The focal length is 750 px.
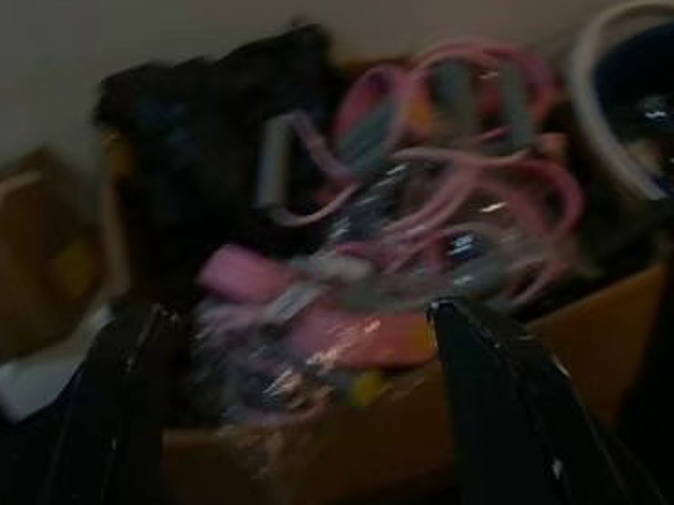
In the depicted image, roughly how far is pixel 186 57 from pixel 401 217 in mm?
349

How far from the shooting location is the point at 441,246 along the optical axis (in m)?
0.696

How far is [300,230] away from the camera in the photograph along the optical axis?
29.18 inches

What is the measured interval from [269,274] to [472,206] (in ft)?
0.638

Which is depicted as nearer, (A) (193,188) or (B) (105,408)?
(B) (105,408)

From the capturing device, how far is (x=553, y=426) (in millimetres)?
78

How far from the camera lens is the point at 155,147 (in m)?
0.759

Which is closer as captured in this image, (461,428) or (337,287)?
(461,428)

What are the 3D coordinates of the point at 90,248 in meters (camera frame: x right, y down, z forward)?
(-0.323, -0.004, 0.969)

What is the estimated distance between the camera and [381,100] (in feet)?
2.382

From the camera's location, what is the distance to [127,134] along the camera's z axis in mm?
774

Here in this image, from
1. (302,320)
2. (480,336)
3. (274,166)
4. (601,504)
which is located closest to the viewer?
(601,504)

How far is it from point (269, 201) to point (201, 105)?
0.124 metres

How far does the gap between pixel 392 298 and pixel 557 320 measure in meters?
0.138

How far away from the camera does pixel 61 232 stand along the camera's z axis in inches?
36.64

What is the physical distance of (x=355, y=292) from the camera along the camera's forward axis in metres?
0.674

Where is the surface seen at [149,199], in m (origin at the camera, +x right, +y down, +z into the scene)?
(-0.197, -0.056, 0.783)

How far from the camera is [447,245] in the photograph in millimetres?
696

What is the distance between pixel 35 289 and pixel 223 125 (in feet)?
1.082

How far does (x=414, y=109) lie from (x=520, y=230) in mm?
144

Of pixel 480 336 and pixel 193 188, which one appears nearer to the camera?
pixel 480 336

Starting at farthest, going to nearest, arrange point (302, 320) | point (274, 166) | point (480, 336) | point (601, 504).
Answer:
point (274, 166) > point (302, 320) > point (480, 336) > point (601, 504)

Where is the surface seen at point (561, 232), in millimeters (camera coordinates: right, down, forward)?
(199, -19, 701)
